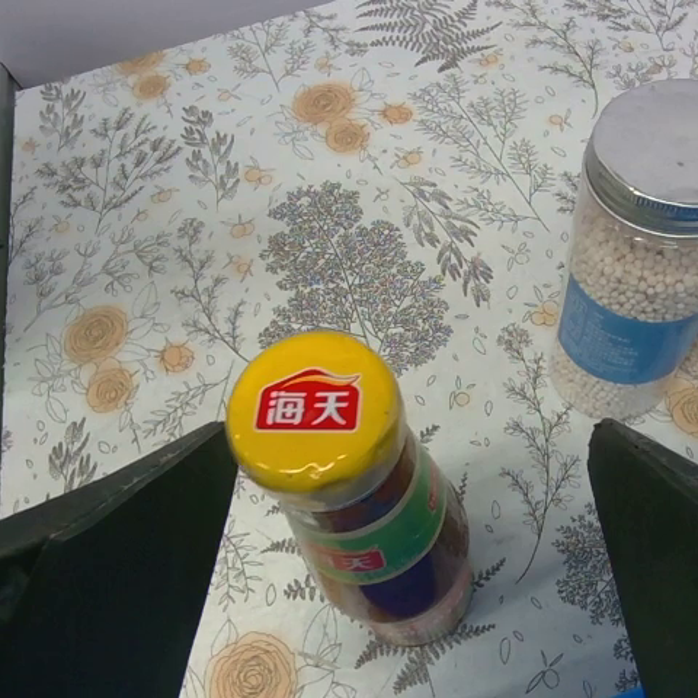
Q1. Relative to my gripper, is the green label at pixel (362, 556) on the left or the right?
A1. Left.

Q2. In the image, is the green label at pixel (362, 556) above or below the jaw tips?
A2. Below.

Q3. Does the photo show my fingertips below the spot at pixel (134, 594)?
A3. No.

